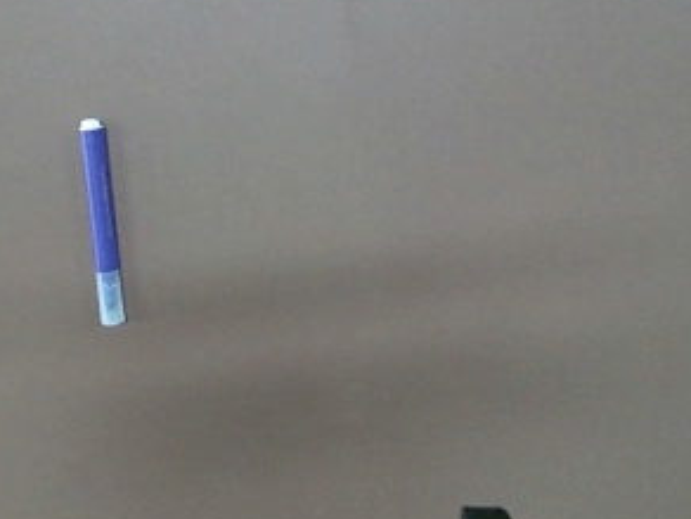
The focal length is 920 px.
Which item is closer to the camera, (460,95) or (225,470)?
(460,95)

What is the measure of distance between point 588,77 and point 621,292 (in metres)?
0.137

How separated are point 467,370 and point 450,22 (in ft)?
0.724

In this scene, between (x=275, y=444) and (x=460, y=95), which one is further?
(x=275, y=444)

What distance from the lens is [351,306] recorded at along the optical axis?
23.44 inches

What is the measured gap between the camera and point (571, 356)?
0.608 m

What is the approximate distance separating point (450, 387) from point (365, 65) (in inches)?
8.41

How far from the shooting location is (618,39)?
1.853 feet

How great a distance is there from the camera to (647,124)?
577 millimetres

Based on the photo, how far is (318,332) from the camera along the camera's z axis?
23.56 inches

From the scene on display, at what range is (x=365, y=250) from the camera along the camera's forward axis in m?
0.588

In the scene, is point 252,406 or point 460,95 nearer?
point 460,95

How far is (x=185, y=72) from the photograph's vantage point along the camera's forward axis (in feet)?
1.831

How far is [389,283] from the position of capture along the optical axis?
593 mm

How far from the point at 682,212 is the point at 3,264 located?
431 mm

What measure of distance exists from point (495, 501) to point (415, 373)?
102mm

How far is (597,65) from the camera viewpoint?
0.568m

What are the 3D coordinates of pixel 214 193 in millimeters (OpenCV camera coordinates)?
(-84, -42, 576)

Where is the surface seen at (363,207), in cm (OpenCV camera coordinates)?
(1.0, -3.3, 58.2)

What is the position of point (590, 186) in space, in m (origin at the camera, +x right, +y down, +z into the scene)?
(0.150, -0.046, 0.584)

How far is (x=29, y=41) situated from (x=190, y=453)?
288 mm
